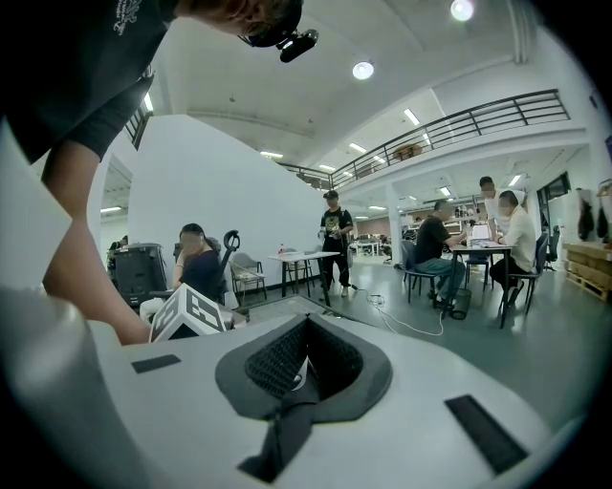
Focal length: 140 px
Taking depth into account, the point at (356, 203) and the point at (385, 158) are 6.9 feet apart.
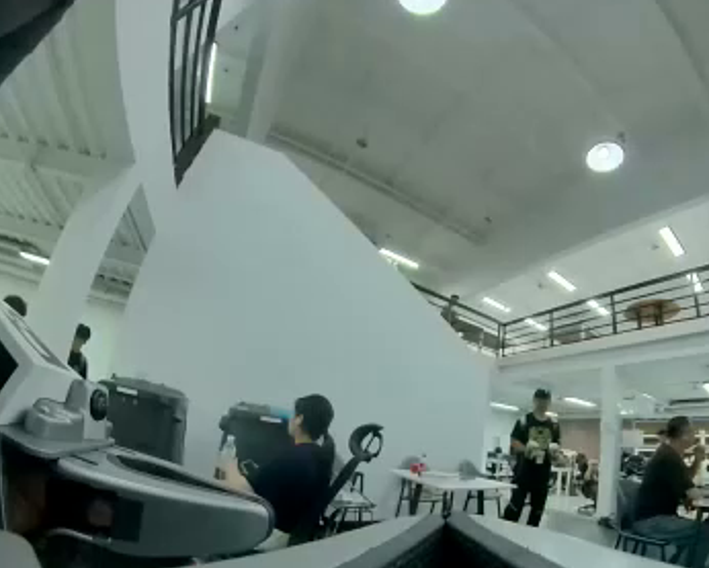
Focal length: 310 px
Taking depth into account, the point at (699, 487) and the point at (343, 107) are 21.3 feet apart.
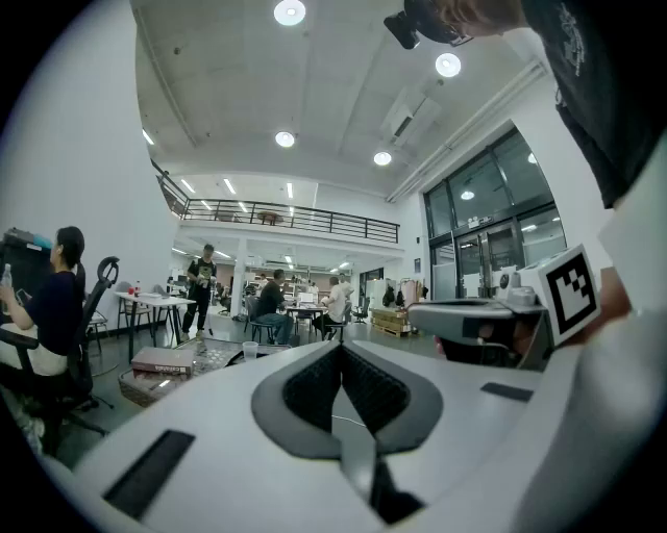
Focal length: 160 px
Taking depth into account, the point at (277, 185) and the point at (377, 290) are 19.2 feet apart.
